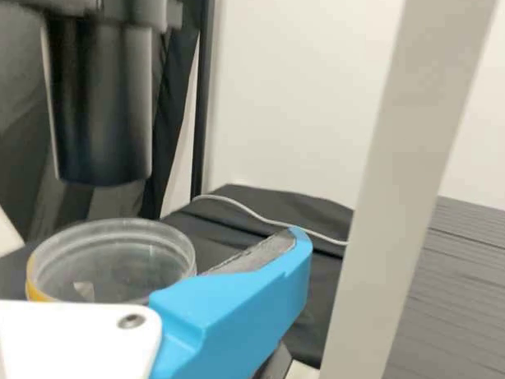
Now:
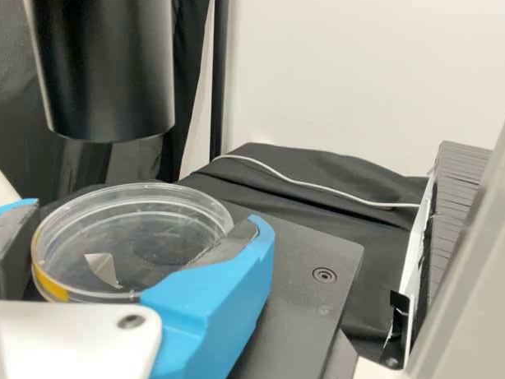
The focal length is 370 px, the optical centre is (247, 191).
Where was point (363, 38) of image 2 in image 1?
[331, 93]
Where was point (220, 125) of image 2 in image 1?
[201, 167]
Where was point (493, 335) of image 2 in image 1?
[354, 317]
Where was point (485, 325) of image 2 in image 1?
[348, 310]
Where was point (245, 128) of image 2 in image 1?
[225, 169]
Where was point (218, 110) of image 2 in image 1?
[199, 153]
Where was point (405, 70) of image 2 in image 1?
[368, 122]
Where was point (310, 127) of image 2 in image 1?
[285, 170]
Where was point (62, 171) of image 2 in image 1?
[44, 208]
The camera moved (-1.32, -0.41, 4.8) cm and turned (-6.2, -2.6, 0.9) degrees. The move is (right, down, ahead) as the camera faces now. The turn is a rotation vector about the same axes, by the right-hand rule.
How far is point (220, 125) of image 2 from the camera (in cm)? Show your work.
Match in image 1: (201, 167)
Lens distortion: small
Without the rotation = (201, 167) rotated by (6.2, 2.6, -0.9) degrees = (217, 127)
Disparity in x = 217 - 220 = -3 px, too small to triangulate
Estimated depth ≈ 102.9 cm
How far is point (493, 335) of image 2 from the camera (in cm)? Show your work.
Match in image 1: (354, 317)
Lens distortion: small
Without the rotation = (354, 317) rotated by (6.2, 2.6, -0.9) degrees = (371, 273)
Disparity in x = 371 - 493 = -122 px
Pixels from centre = 371 - 247 = 124 px
Depth = (focal length × move right - pixels from centre × move ahead) / disparity = (370 × (-1.32) - 124 × 4.8) / (-122) = (-488.4 - 595.2) / (-122) = -1083.6 / (-122) = 8.9 cm
